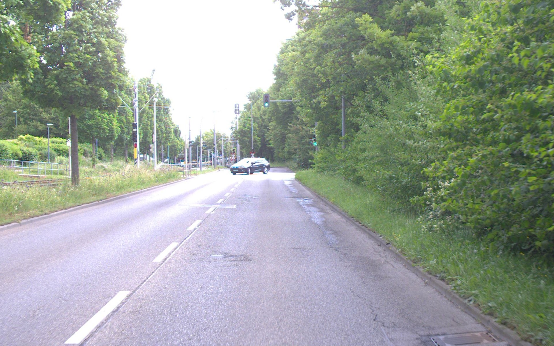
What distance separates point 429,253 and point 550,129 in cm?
460

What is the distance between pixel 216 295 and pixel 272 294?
2.06 feet

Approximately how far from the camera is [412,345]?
8.27 metres

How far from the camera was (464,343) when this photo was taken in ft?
26.9

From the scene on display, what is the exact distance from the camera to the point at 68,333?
8584 mm

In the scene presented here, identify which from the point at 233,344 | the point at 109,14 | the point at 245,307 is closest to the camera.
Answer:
the point at 233,344

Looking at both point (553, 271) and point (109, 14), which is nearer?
point (553, 271)

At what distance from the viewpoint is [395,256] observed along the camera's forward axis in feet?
49.9

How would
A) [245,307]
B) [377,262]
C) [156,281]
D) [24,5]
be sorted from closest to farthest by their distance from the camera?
[245,307] < [156,281] < [377,262] < [24,5]

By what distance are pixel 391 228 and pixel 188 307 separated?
27.0 ft

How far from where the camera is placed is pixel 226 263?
14358mm

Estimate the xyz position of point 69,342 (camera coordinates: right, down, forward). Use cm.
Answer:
(-171, 139, 816)

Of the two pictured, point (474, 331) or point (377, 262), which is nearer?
point (474, 331)

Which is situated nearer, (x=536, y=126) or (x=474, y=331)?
(x=536, y=126)

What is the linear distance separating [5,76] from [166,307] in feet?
41.4

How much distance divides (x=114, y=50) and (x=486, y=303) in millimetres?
25428

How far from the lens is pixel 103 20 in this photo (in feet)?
110

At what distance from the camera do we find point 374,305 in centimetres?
1050

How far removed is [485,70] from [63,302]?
5100mm

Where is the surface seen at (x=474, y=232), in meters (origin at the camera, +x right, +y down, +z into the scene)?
(2.61, 0.79, 13.09)

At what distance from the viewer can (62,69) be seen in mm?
35549

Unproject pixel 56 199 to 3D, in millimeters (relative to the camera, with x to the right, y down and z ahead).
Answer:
(-5852, 709, 26296)

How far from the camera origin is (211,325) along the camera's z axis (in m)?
9.04
